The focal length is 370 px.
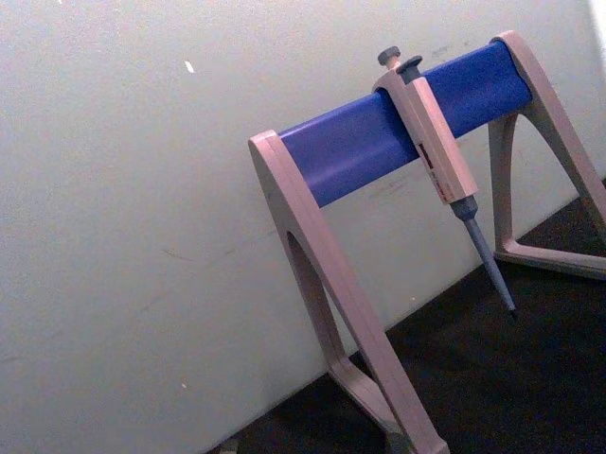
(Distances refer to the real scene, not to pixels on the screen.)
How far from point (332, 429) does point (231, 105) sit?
0.977ft

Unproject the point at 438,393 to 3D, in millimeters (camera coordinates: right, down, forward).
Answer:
(98, 126, 271)

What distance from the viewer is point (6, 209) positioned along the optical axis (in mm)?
309

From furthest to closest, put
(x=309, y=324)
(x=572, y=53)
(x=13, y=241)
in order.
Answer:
(x=572, y=53), (x=309, y=324), (x=13, y=241)

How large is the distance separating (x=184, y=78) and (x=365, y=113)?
7.81 inches

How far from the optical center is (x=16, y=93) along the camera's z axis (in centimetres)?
29.7

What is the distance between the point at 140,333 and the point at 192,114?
8.55 inches

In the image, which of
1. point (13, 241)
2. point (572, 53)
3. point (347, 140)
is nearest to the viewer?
point (347, 140)

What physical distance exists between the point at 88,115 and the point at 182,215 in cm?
11.6

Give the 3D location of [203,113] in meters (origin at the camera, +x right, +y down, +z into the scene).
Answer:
(-0.094, -0.100, 0.346)

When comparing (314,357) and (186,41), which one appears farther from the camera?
(314,357)

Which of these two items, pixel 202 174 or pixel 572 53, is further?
pixel 572 53

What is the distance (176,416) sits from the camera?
390 millimetres

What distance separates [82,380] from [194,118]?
0.891 ft

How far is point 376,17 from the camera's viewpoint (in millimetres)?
383

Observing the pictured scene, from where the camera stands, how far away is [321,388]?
363 mm

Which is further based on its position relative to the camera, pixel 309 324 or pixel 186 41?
pixel 309 324

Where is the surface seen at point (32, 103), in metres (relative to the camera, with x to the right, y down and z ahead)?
(-0.222, -0.096, 0.302)

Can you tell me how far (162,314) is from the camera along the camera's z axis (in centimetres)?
36.8

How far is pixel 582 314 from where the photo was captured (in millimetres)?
276

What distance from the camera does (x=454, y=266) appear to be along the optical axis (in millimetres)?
464

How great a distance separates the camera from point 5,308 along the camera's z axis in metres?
0.322

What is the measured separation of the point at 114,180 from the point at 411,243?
32.3 centimetres
